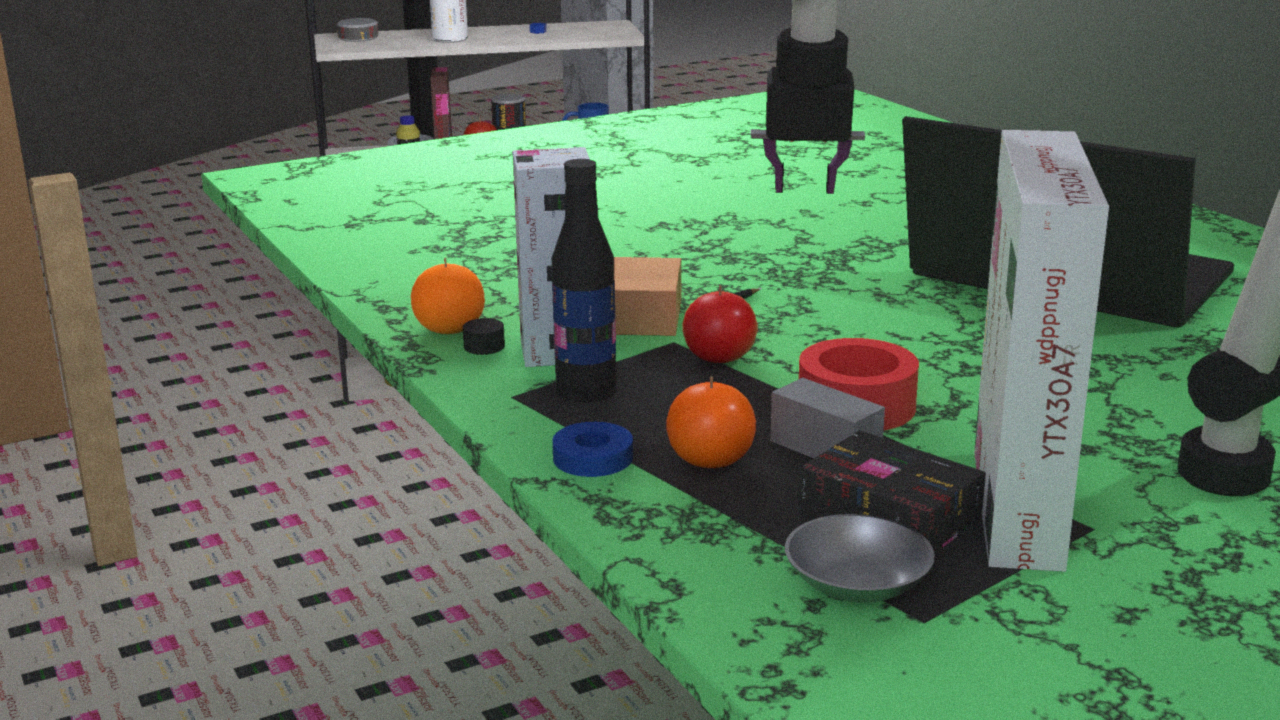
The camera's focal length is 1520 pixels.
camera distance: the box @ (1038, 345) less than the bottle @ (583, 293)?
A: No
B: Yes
B
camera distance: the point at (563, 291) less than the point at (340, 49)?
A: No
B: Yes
B
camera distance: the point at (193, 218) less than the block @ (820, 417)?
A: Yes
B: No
B
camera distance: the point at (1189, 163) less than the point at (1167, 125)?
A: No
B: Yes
B
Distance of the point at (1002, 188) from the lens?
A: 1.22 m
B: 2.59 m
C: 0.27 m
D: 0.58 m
A
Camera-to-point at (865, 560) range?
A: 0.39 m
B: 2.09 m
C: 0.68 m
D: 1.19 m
D
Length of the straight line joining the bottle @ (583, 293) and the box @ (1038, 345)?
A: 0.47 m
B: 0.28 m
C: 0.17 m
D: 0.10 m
A
